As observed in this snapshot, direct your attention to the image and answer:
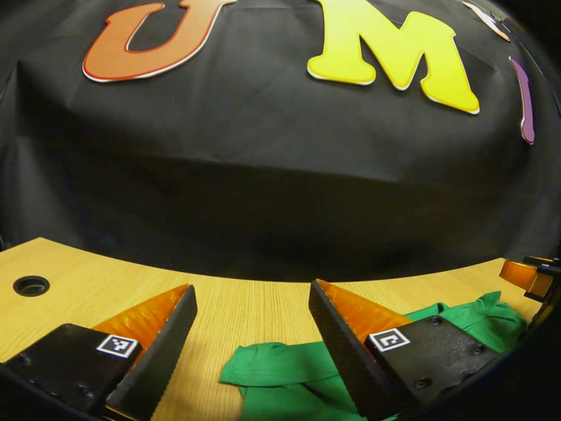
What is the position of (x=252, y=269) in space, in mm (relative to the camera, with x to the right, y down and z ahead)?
(-49, 121, 366)

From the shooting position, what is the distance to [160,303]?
0.329 ft

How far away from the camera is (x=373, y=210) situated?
1.140ft

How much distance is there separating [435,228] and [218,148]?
463 mm

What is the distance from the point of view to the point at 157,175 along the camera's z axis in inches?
11.69

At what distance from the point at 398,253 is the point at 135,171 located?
52.5 centimetres

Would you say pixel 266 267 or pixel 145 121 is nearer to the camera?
pixel 145 121

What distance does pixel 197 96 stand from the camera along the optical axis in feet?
0.850

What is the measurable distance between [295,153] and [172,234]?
259 mm

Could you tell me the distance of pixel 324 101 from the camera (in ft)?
0.923

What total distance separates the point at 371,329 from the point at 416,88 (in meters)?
0.455

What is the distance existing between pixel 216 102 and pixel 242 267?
12.47 inches

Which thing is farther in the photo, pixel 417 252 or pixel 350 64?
pixel 417 252

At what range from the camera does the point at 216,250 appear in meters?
0.349

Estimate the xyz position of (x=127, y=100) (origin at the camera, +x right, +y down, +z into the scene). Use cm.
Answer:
(-24.9, -21.2, 23.8)

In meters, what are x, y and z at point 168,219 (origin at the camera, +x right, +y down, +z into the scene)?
(-0.191, 0.017, 0.327)

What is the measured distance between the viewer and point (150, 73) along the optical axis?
0.233 m

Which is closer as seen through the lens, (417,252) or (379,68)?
(379,68)

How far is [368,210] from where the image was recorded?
0.347 metres

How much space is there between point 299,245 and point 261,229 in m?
0.074

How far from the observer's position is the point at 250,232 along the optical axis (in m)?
0.344
